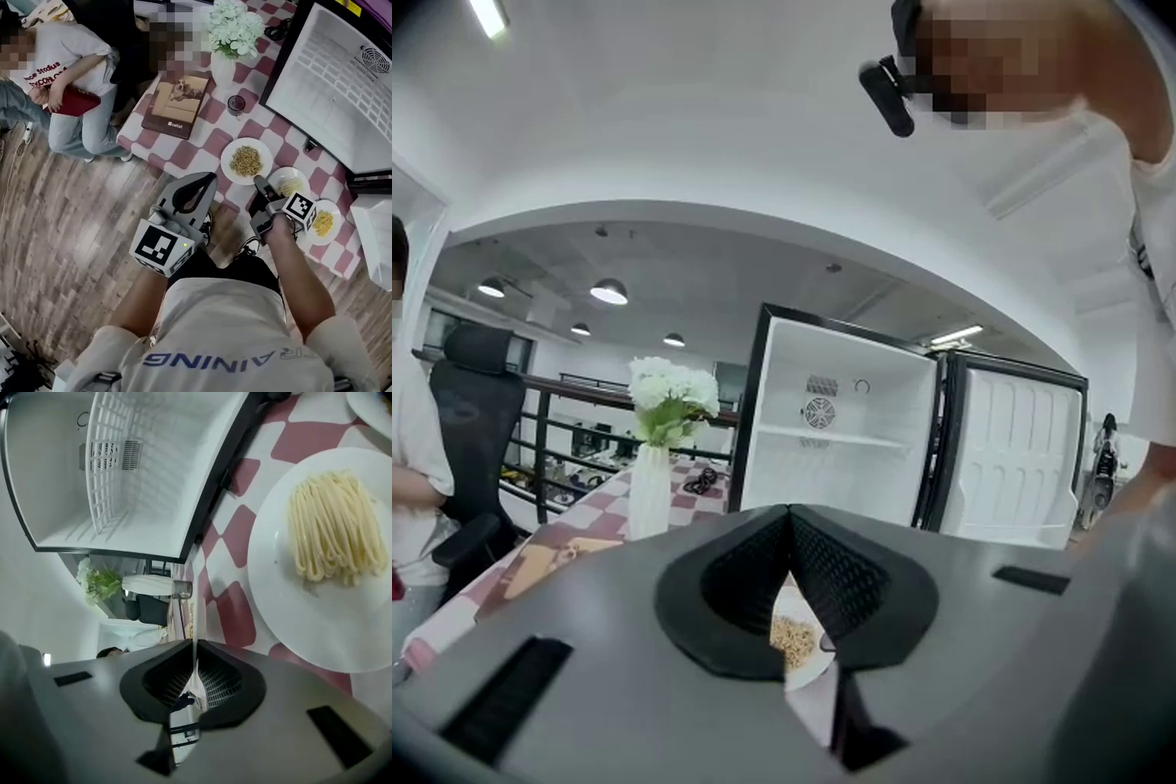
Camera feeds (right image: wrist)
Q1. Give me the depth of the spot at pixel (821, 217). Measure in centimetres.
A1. Approximately 121.1 centimetres.

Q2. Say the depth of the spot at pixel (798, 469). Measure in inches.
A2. Approximately 23.9 inches.

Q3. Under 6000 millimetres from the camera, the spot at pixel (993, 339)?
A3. Yes.

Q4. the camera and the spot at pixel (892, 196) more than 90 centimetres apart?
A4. Yes.

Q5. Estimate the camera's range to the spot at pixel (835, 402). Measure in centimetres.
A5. Approximately 62.7 centimetres.

